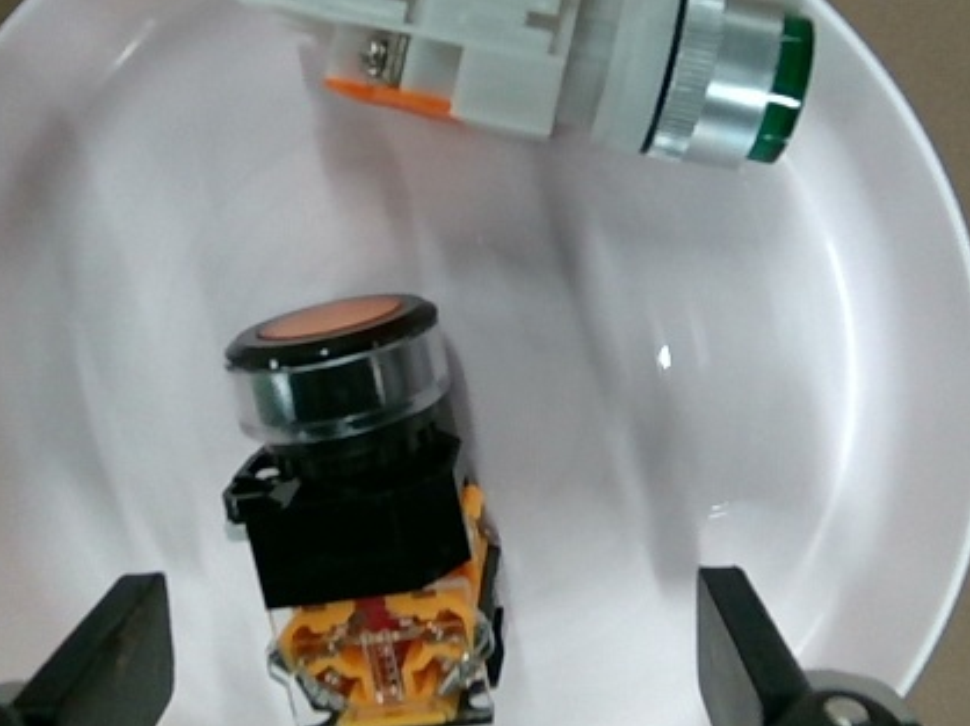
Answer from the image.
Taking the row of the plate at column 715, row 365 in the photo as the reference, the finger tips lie below it.
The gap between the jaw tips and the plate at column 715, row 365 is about 7 centimeters.
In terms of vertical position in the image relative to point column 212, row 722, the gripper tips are further up.
